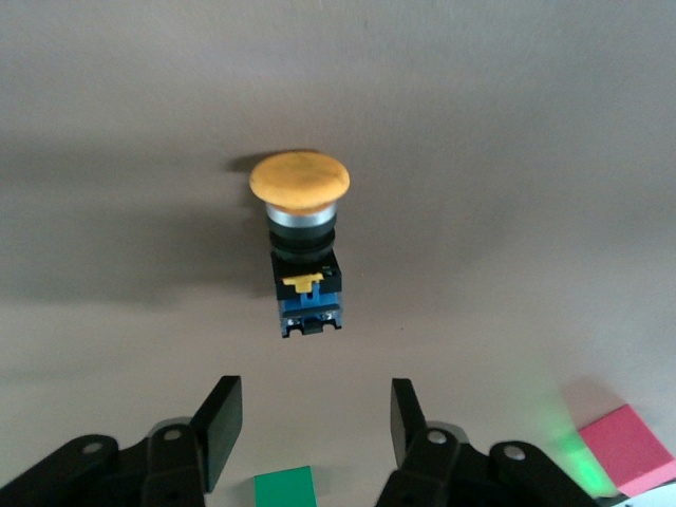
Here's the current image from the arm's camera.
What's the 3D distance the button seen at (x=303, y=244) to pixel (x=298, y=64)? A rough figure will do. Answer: 7 centimetres.
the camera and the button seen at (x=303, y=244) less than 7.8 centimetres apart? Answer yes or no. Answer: No.
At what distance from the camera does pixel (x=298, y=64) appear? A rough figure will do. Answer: 15 centimetres.
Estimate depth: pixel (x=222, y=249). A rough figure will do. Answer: 19 centimetres.
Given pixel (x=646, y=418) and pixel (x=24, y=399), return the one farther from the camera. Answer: Pixel (x=646, y=418).
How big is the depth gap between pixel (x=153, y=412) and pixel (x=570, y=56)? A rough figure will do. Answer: 9 centimetres.
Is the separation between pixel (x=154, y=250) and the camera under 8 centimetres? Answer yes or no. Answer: No.
